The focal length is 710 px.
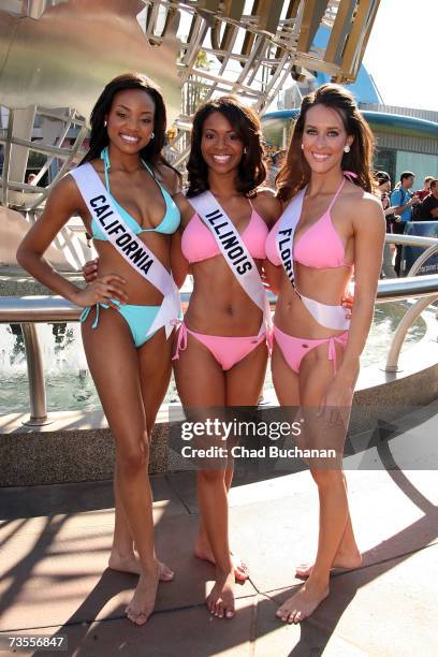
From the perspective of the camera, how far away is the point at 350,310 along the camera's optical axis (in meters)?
2.56

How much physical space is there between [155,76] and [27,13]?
872 millimetres

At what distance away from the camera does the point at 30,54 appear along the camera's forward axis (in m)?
4.24

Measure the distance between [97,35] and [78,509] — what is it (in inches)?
115

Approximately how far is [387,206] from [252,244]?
9.73m

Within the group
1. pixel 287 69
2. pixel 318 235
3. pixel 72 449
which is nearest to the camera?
pixel 318 235

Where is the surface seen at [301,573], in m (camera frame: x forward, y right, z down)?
(2.69, 0.31, 0.93)

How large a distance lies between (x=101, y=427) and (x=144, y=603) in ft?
3.88

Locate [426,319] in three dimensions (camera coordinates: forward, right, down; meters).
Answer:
(5.89, 1.72, -0.08)

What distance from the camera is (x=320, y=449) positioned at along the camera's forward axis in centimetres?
248

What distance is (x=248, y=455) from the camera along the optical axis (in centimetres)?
303

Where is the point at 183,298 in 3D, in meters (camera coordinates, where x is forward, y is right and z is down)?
(3.02, -0.15, -0.13)

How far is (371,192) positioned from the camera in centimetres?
254

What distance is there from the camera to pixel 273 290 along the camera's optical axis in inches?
108

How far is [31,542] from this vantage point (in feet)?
9.56

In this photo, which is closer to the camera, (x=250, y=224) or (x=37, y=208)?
(x=250, y=224)

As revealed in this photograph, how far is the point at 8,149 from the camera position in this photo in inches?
212

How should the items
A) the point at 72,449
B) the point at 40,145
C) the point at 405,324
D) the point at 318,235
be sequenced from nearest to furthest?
the point at 318,235 < the point at 72,449 < the point at 405,324 < the point at 40,145

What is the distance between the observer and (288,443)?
3.92 m

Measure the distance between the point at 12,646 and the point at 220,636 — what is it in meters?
0.66

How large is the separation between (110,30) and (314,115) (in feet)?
8.32

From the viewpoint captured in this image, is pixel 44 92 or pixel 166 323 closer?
pixel 166 323

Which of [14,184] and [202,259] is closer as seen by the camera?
[202,259]
